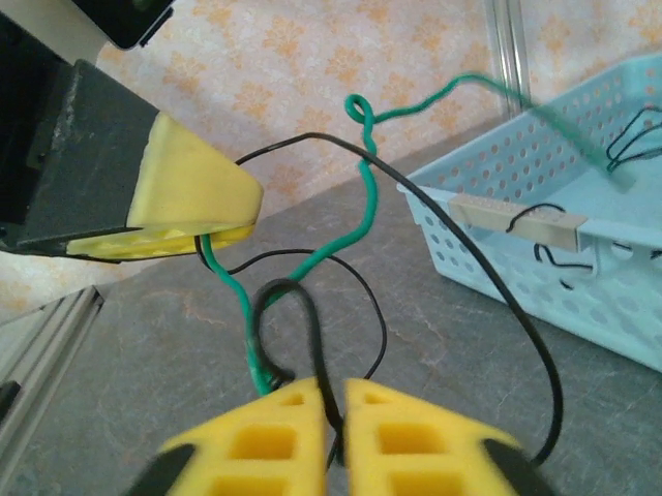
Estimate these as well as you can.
the spot at pixel (x=169, y=38) to the spot at pixel (x=141, y=171) dist (inches)	19.3
distance camera to the spot at pixel (x=541, y=300) (inches)	9.1
extra camera distance the spot at pixel (x=313, y=79) compared to the spot at pixel (x=576, y=93) (inches)	8.8
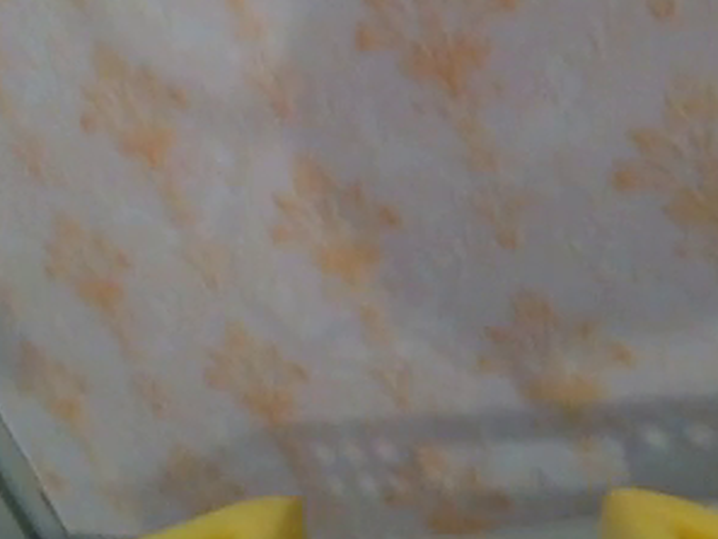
the spot at pixel (x=291, y=254) to the spot at pixel (x=578, y=327) dist (inches)	4.5
distance camera to the spot at pixel (x=339, y=368) (inches)	15.2
extra camera distance the spot at pixel (x=291, y=254) compared to the spot at pixel (x=479, y=1) (inches)	3.7
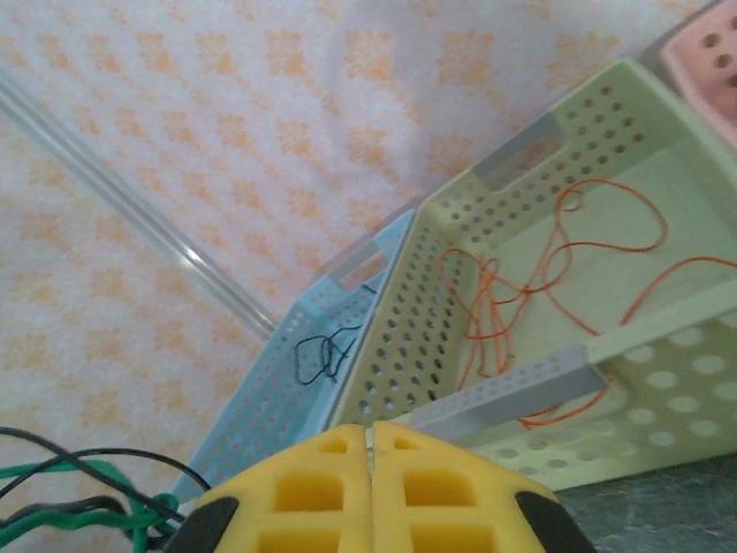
the spot at pixel (x=460, y=483) to the spot at pixel (x=663, y=350) dist (inches)	4.1
distance camera to the spot at pixel (x=240, y=430) (inches)	16.7
